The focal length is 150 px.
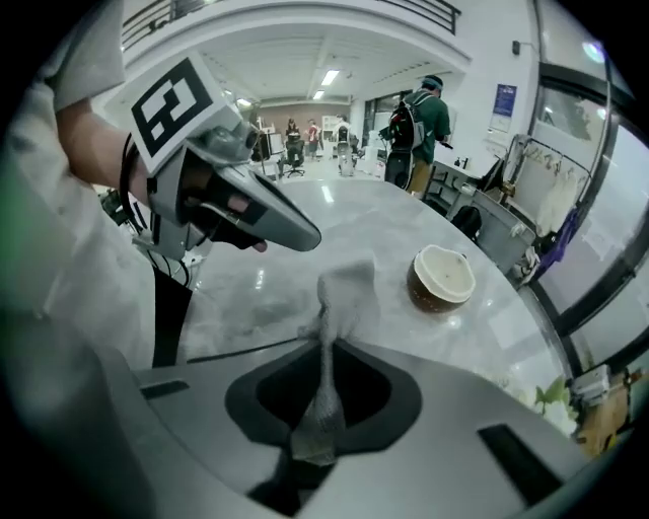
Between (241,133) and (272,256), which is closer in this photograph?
(241,133)

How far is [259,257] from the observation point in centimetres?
28.1

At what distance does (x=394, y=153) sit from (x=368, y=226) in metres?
1.33

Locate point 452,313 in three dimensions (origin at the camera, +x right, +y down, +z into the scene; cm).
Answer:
(20.9, 8.3, 20.7)

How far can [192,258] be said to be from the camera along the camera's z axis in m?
1.30

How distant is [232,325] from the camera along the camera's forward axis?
0.19 meters

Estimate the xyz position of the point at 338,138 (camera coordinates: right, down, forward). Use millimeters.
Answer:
(294, -3439, 3502)

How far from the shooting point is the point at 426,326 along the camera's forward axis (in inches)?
7.68

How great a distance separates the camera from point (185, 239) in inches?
4.41

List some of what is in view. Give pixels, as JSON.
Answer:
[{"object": "cloth", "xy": [345, 290]}]

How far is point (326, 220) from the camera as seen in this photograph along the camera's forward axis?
382 mm

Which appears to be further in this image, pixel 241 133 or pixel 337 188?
pixel 337 188

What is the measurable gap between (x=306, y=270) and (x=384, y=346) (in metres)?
0.17

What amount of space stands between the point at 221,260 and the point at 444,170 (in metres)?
2.84

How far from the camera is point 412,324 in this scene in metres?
0.20

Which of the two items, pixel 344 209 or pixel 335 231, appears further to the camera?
pixel 344 209

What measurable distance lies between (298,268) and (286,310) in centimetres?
8.2

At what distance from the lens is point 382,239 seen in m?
0.33
